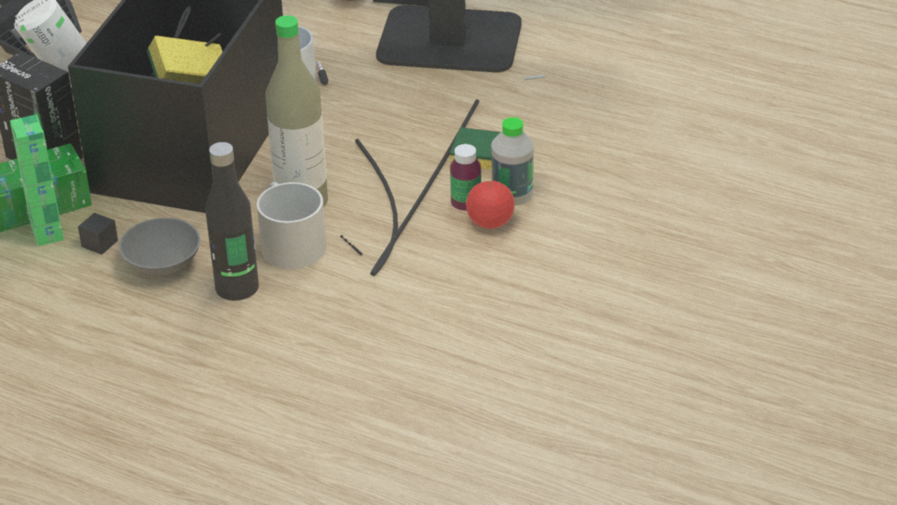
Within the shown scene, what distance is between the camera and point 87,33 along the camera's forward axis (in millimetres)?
3072

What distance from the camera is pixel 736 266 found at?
257.8cm

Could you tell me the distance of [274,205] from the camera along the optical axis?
103.17 inches

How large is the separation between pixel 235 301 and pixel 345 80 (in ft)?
1.792

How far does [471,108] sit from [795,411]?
778mm

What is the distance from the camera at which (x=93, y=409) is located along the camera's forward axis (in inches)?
93.72

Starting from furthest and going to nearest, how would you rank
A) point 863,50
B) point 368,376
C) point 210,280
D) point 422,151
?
point 863,50 > point 422,151 > point 210,280 > point 368,376

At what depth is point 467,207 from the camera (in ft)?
8.637

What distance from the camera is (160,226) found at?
2.629 m

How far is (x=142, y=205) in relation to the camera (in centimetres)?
271.0

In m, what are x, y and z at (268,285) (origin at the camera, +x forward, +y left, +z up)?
(2.564, 0.246, -0.045)

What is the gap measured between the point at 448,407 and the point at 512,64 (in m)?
0.785

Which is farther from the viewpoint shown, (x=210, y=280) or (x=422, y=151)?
(x=422, y=151)

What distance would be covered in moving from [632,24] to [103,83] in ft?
3.009

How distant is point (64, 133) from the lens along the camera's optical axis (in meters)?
2.748

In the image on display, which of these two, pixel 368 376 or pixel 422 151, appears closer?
pixel 368 376

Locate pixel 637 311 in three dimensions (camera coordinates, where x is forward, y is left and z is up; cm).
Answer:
(250.7, -25.2, -7.9)
